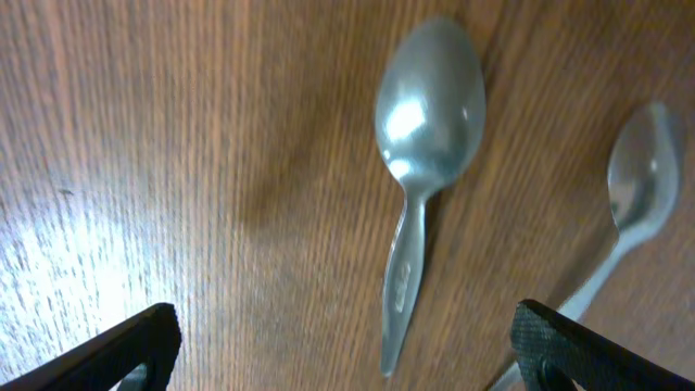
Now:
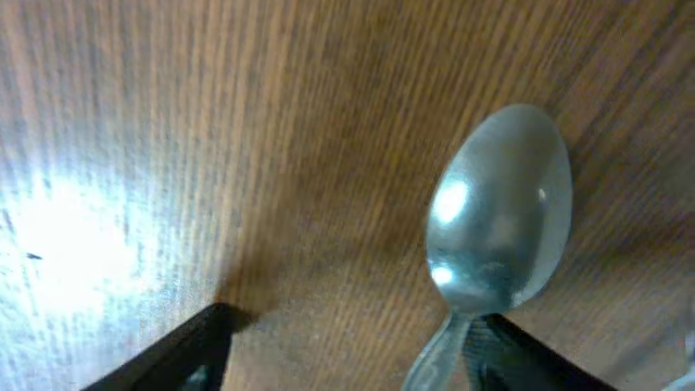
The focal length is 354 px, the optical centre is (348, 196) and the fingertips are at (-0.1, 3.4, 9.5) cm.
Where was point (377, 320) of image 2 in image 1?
[354, 232]
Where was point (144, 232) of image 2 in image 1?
[153, 162]
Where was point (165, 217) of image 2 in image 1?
[169, 146]
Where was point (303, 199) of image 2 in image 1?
[276, 117]
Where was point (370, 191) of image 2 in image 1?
[329, 106]
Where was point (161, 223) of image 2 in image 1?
[165, 151]
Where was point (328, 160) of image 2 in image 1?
[292, 81]
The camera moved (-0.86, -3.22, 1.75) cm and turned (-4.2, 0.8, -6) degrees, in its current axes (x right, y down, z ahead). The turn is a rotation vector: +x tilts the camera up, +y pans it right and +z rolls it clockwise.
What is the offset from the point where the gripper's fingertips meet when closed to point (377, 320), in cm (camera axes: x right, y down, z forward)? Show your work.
Same point in image 1: (354, 232)
Lens distortion: small
Corrected for the turn = (354, 232) rotated by (4.2, -0.8, 6) degrees = (347, 206)
Disparity in y = 206 − 320 = -114 px
Pixels from centre = 206 − 196 = 10 px
Depth = (focal length × move down − pixels from centre × move ahead) / disparity = (354 × (-3.22) − 10 × 1.75) / (-114) = (-1139.88 − 17.5) / (-114) = -1157.38 / (-114) = 10.2 cm
Right of the camera = (x − centre x) × depth / focal length = (377 − 348) × 10.2 / 354 = 0.8 cm
Down from the camera = (y − centre y) × depth / focal length = (320 − 196) × 10.2 / 354 = 3.6 cm
From the fingertips = (right, down, depth) − fingertips = (0.8, 3.6, 10.2) − (-0.1, 3.4, 9.5) = (0.9, 0.2, 0.7) cm
Is that point where the fingertips would close? maybe
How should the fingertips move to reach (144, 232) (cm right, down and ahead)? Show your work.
Same point in image 1: (153, 162)
Lens distortion: small
Corrected for the turn = (153, 162) rotated by (4.2, -0.8, 6) degrees = (150, 114)
Disparity in y = 114 − 232 = -118 px
Pixels from centre = 114 − 196 = -82 px
Depth = (focal length × move down − pixels from centre × move ahead) / disparity = (354 × (-3.22) − (-82) × 1.75) / (-118) = (-1139.88 − (-143.5)) / (-118) = -996.38 / (-118) = 8.4 cm
Right of the camera = (x − centre x) × depth / focal length = (144 − 348) × 8.4 / 354 = -4.8 cm
Down from the camera = (y − centre y) × depth / focal length = (232 − 196) × 8.4 / 354 = 0.9 cm
From the fingertips = (right, down, depth) − fingertips = (-4.8, 0.9, 8.4) − (-0.1, 3.4, 9.5) = (-4.7, -2.5, -1.1) cm
Is that point where the fingertips would close? no
